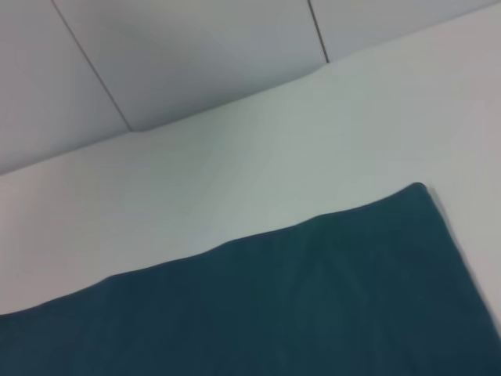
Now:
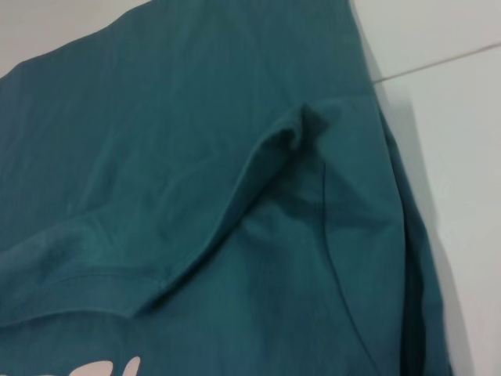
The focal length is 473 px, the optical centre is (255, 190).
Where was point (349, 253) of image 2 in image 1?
out of view
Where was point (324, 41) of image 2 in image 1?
[448, 312]
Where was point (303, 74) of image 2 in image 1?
[429, 347]
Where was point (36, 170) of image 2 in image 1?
out of view
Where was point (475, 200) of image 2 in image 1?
out of view
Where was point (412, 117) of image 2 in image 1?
out of view
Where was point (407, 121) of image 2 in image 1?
out of view
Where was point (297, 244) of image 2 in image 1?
out of view
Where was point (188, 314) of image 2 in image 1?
out of view
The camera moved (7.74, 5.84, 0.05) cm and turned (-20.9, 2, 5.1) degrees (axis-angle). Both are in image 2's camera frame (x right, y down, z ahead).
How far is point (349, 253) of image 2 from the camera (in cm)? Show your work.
Same point in image 1: out of view, so can't triangulate
Estimated depth ~ 26.3 cm
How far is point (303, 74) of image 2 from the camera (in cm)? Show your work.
Same point in image 1: (429, 347)
Lens distortion: small
Without the rotation = (429, 347) rotated by (20.9, -2, -5.1) degrees = (408, 154)
Shift in x = 408 - 303 = 105 px
Pixels from centre = 408 - 255 = 153 px
Depth = (focal length * move right - pixels from centre * move ahead) / shift = (473 * 7.74 - 153 * 0.05) / 105 = (3661.02 - 7.65) / 105 = 3653.37 / 105 = 34.8 cm
